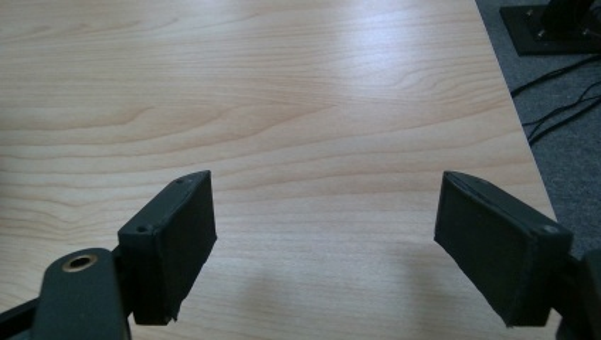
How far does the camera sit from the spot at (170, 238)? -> 2.8 in
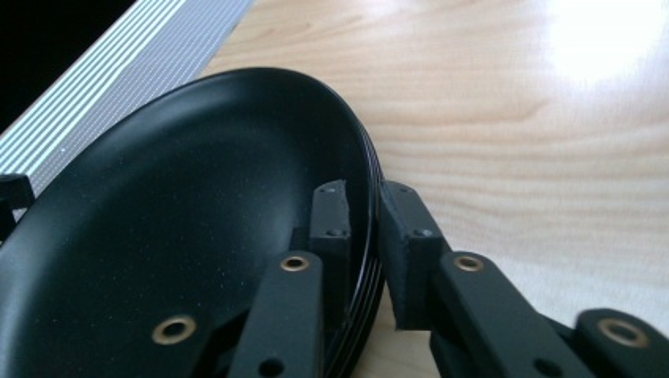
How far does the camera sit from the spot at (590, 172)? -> 5.6 in
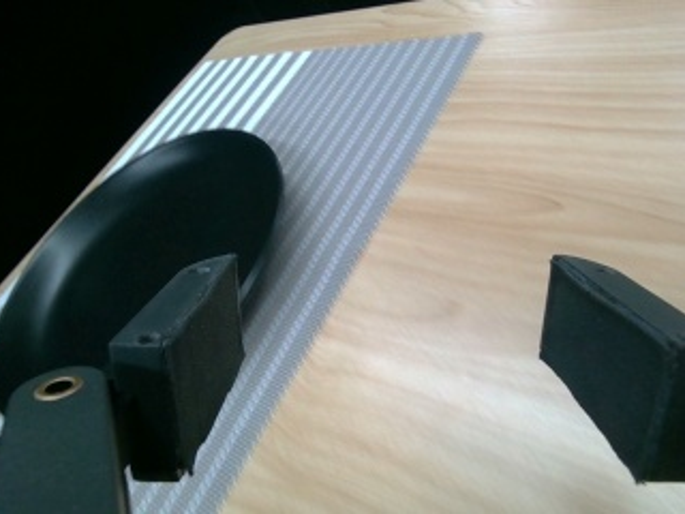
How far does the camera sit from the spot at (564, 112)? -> 9.0 in
